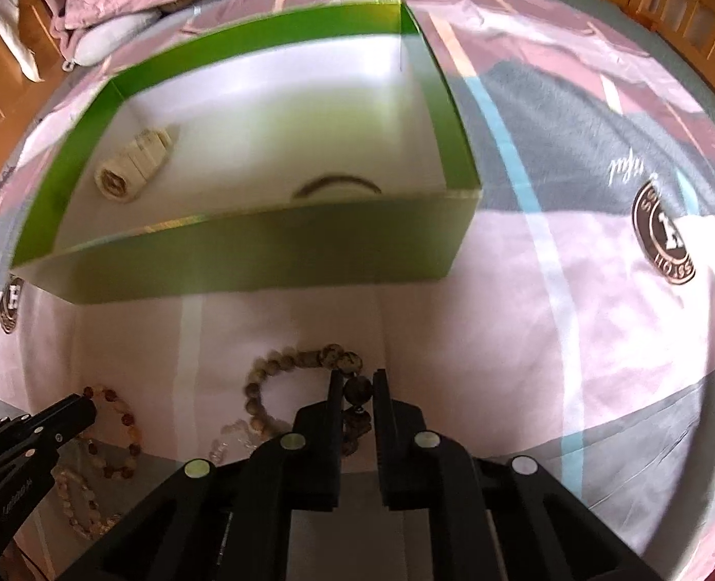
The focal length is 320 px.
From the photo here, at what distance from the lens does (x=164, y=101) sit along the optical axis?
226 millimetres

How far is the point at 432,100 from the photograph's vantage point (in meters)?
0.140

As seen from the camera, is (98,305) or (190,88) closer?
(98,305)

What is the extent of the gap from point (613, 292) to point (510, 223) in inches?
3.25

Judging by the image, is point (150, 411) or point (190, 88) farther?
point (190, 88)

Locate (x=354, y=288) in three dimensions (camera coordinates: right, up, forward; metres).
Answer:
(-0.002, 0.001, 0.165)

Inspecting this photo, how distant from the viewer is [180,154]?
217 mm

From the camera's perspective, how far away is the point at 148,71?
0.189m

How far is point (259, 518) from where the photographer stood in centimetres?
5.0

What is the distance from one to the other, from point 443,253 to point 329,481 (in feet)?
0.329

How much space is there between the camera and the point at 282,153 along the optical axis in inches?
7.99

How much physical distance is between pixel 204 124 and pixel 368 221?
0.220 m

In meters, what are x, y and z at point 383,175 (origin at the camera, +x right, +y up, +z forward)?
(0.016, 0.071, 0.188)

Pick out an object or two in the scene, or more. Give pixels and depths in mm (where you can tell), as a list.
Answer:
- green box (261, 252): 126 mm
- brown bead bracelet (282, 363)

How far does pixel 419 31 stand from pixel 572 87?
0.546 ft

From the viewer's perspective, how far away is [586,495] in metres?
0.112

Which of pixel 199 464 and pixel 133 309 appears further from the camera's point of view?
pixel 133 309

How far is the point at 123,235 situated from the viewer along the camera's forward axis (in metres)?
0.102
